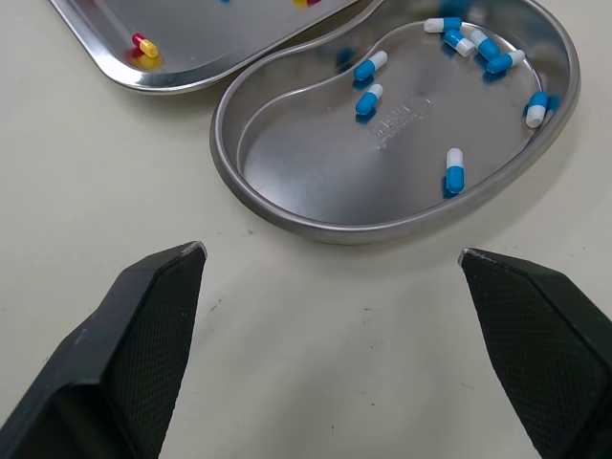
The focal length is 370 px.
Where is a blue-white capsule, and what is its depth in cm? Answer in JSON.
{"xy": [536, 109], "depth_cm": 17.3}
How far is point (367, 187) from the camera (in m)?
0.170
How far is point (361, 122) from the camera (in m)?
0.187
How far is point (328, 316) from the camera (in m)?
0.144
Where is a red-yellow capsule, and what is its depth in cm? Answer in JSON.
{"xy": [139, 38], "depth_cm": 21.6}
